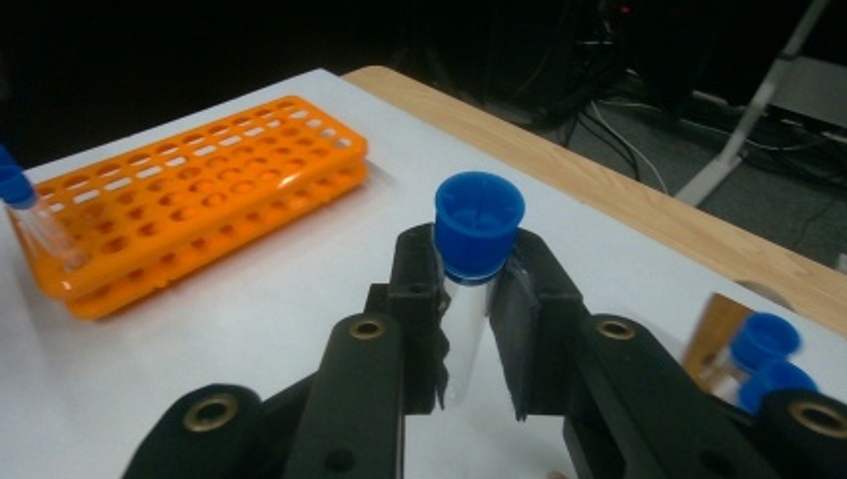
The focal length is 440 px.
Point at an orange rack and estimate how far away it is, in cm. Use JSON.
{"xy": [172, 204], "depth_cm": 31.9}
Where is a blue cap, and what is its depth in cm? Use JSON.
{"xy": [478, 198], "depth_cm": 7.3}
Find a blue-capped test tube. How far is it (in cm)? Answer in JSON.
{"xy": [38, 224], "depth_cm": 23.8}
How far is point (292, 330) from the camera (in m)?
0.290
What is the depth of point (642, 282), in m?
0.323
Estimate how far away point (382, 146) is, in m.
0.450
